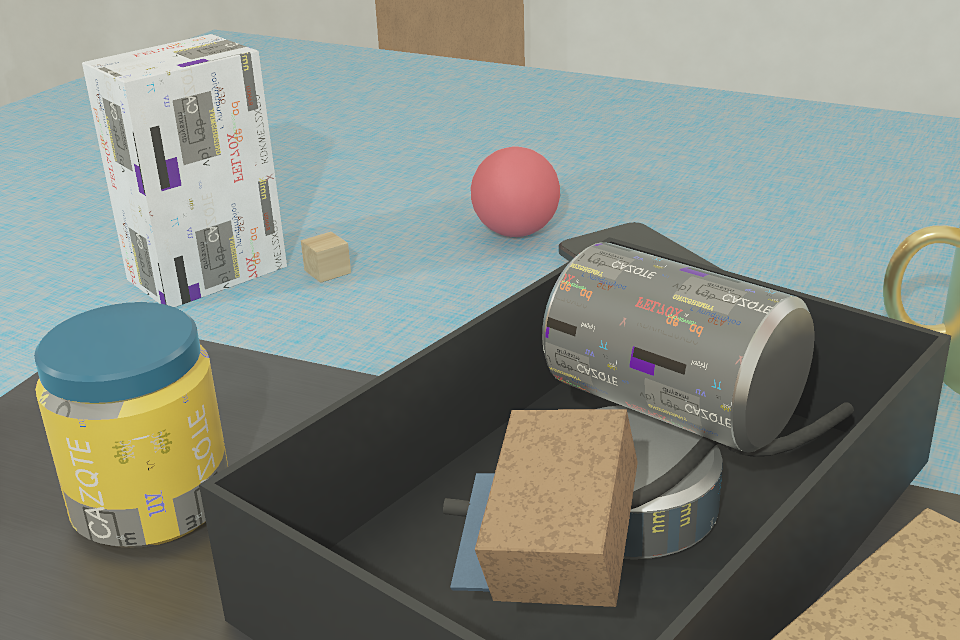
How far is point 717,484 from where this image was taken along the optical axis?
52.7cm

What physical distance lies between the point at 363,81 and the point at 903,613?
93.1 cm

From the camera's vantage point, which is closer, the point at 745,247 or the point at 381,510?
the point at 381,510

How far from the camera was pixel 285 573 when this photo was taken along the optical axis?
45.0cm

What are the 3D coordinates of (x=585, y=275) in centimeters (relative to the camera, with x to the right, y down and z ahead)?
(5.0, -2.1, 53.8)

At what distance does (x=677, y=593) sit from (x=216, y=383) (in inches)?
12.42

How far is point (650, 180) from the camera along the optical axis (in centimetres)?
94.2

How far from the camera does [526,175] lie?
81.2 centimetres

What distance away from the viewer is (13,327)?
2.480ft

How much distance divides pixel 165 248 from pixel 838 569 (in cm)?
46.9

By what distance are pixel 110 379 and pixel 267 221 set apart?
309 mm

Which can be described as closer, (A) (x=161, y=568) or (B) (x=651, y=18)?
(A) (x=161, y=568)

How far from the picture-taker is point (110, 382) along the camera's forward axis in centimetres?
50.3

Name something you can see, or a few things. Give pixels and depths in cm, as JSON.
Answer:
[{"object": "block", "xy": [326, 256], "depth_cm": 79.1}]

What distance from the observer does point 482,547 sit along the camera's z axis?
0.42 meters

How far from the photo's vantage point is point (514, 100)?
1144mm

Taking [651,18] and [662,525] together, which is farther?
[651,18]

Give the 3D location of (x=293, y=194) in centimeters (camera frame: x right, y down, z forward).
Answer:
(-15.5, -10.5, 94.4)
